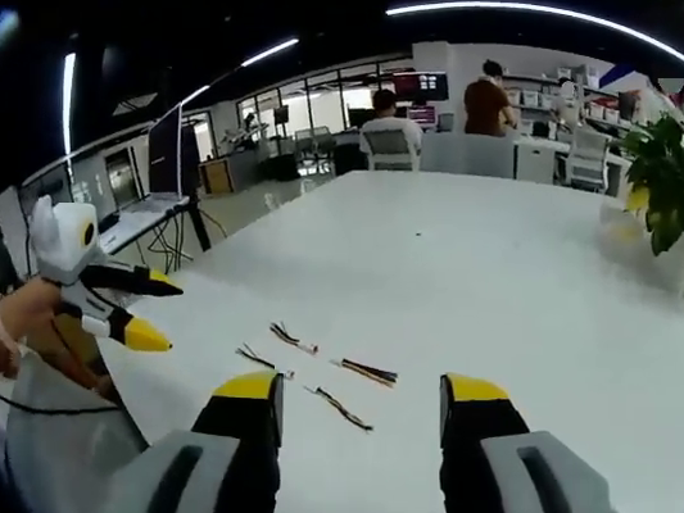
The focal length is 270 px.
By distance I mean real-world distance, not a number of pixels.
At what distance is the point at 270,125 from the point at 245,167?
1272mm

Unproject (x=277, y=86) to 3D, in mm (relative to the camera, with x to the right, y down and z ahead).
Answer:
(-1596, -4092, 5476)

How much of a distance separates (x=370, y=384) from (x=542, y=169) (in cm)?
303.7

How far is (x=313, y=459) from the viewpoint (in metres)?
0.20

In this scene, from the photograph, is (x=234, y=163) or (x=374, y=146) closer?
(x=374, y=146)

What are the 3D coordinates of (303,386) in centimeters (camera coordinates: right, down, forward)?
(-4.5, 14.9, 28.3)

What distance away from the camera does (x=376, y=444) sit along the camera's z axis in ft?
0.69

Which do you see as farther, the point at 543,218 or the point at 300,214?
the point at 300,214

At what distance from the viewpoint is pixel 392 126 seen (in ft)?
6.86

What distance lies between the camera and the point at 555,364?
9.00 inches

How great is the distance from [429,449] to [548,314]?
258 mm

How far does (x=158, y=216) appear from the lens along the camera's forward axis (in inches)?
21.09

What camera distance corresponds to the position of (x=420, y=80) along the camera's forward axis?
2.83m

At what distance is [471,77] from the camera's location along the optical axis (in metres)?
4.00

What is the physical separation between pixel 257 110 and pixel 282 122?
6.075ft

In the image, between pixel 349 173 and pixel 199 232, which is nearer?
pixel 199 232

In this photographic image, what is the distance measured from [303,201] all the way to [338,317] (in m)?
0.61

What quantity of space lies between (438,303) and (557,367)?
0.20 meters

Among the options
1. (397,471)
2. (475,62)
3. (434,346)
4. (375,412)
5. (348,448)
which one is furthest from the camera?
(475,62)

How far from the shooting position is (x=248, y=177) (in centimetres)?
494.6

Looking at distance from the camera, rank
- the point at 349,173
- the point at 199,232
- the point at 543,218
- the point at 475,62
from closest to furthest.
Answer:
the point at 543,218 < the point at 199,232 < the point at 349,173 < the point at 475,62

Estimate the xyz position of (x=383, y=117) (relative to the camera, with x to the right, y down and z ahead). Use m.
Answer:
(0.347, -1.222, 2.131)

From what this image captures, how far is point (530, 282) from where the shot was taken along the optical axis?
36.8cm
